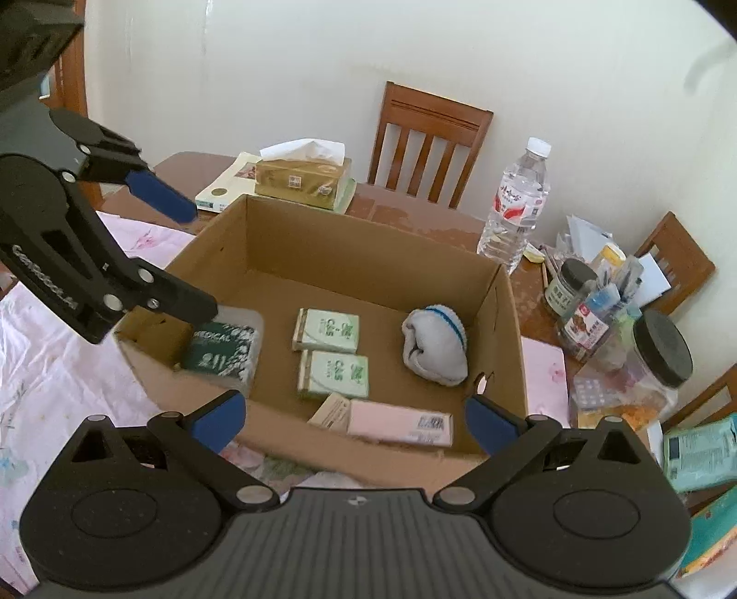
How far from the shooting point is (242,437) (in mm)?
244

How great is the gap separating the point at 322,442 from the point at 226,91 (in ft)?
4.823

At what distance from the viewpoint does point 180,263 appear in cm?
25.9

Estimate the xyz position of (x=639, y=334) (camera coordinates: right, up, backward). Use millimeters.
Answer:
(283, -18, -256)

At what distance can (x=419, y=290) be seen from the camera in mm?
377

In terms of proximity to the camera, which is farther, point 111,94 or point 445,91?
point 111,94

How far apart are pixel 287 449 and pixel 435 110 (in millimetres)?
1173

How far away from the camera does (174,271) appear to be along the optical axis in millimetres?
253

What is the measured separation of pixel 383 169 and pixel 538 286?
87.9 centimetres

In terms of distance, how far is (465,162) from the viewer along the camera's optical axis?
1094mm

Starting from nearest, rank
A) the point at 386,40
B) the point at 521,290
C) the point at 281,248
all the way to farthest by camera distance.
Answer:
the point at 281,248
the point at 521,290
the point at 386,40

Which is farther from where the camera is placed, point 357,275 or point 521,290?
point 521,290

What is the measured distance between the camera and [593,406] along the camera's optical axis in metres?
0.311

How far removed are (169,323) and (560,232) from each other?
1.316 meters

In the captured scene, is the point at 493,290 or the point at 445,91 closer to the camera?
the point at 493,290

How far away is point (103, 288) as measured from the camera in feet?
0.305

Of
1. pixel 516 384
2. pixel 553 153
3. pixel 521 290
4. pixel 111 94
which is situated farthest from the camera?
pixel 111 94

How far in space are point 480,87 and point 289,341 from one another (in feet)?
3.659

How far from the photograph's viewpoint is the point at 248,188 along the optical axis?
0.517 m

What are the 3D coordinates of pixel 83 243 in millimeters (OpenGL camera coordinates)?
(-108, 29, -101)

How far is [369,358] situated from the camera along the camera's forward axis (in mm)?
353

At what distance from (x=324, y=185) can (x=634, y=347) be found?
447 millimetres

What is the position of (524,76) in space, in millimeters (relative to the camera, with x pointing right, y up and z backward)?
(572, 815, -850)
